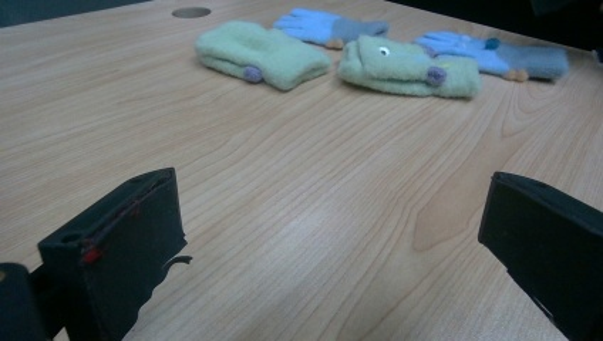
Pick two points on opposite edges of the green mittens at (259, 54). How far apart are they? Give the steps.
Real span ≈ 11.5 cm
Endpoints: (199, 37), (324, 73)
Apparent span = √((324 − 199)² + (73 − 37)²) = 130 px
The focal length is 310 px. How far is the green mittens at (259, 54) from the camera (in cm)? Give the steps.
Depth = focal length × real span ÷ apparent span = 310 × 11.5 ÷ 130 = 27.4 cm
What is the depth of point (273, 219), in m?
0.156
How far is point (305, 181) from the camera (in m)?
0.177
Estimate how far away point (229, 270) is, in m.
0.135
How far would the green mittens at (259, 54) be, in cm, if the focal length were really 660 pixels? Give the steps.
Depth = focal length × real span ÷ apparent span = 660 × 11.5 ÷ 130 = 58.4 cm
